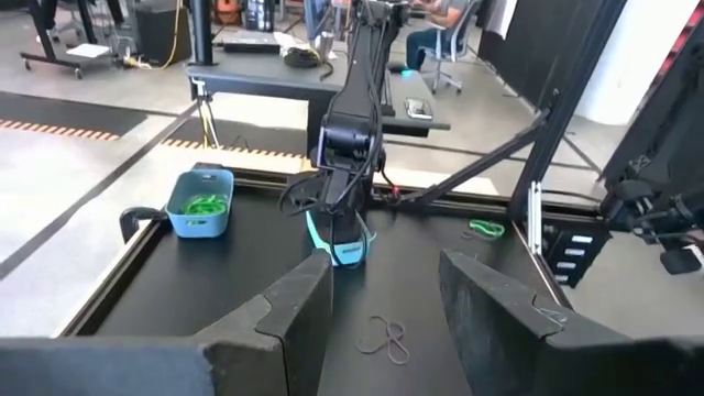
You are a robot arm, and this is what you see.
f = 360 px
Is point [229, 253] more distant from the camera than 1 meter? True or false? false
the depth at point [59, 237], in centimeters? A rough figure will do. about 166 centimeters
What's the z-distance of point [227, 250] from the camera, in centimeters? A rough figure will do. about 61 centimeters
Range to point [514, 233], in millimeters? about 743 millimeters
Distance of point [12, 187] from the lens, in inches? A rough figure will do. about 75 inches
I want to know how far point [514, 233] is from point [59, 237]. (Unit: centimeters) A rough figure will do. about 196 centimeters
